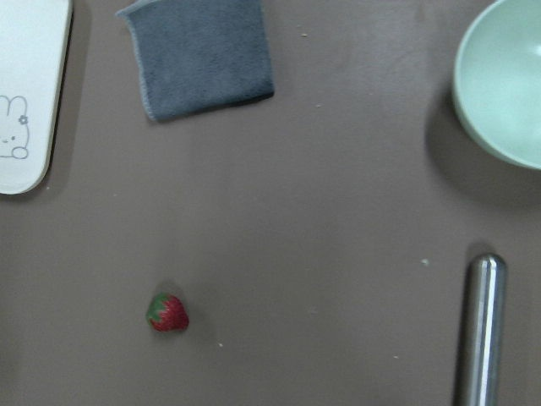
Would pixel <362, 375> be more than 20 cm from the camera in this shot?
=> Yep
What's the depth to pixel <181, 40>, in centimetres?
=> 36.4
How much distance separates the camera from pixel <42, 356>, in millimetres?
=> 369
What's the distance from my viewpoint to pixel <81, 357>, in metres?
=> 0.363
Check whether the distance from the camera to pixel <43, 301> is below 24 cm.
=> Nope
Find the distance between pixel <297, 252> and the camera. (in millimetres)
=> 342
